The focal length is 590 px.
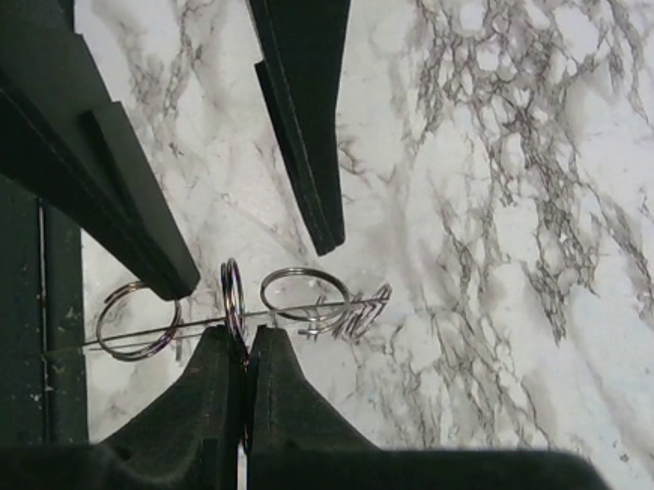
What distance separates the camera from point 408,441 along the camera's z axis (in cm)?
45.5

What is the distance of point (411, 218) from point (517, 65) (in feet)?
0.601

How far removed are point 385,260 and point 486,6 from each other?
26.4cm

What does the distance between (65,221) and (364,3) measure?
0.321m

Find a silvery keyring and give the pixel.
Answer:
(232, 286)

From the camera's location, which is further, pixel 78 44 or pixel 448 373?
pixel 448 373

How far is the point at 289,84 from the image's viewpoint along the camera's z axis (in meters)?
0.100

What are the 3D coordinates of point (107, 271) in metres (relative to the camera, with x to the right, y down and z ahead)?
(-0.168, 0.020, 0.439)

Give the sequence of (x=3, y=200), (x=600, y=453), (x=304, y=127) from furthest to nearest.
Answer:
(x=600, y=453), (x=3, y=200), (x=304, y=127)

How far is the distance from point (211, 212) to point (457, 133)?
0.738ft

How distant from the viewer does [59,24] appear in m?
0.112

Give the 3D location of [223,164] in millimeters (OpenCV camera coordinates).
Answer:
(-85, -65, 475)

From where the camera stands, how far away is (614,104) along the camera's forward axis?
1.850 feet

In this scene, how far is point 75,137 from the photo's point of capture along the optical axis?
100 millimetres

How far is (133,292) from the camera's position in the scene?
17.27 inches

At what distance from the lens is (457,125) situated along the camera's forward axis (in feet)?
1.726

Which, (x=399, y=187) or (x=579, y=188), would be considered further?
(x=579, y=188)

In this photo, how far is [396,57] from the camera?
20.84 inches
